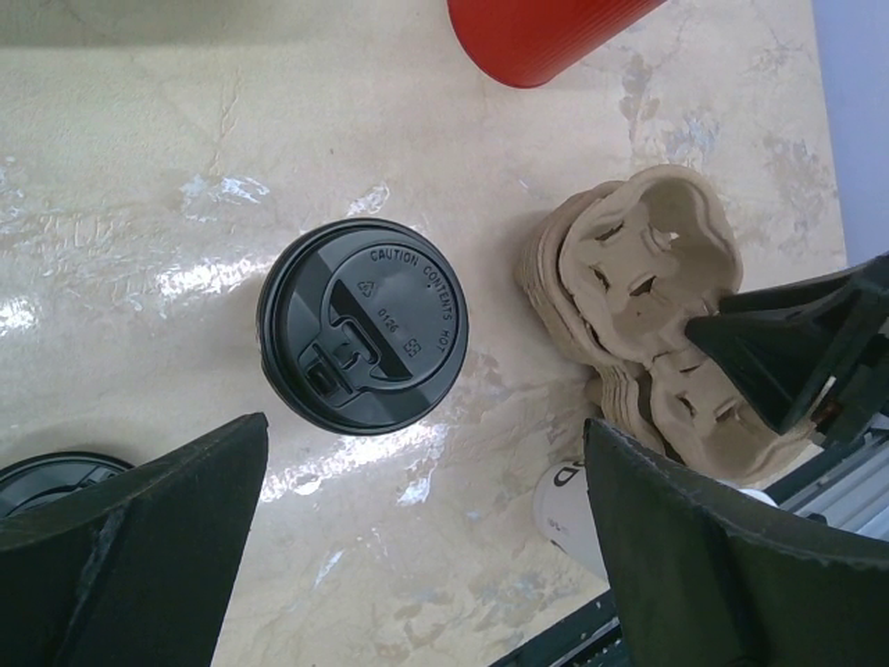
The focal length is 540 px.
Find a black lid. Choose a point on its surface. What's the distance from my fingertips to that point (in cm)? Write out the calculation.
Where the fingertips would meet: at (423, 427), depth: about 14.8 cm
Black lid: at (363, 323), depth: about 21.4 cm
Forward = object depth - fingertip depth = 21.4 - 14.8 = 6.6 cm
Right of the fingertips: about -2.7 cm
Down from the fingertips: about -3.0 cm
Distance = sqrt(forward^2 + right^2 + down^2) = sqrt(6.6^2 + (-2.7)^2 + (-3.0)^2) = 7.7 cm
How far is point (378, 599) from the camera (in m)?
0.340
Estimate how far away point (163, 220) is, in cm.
28.4
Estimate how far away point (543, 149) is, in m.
0.402
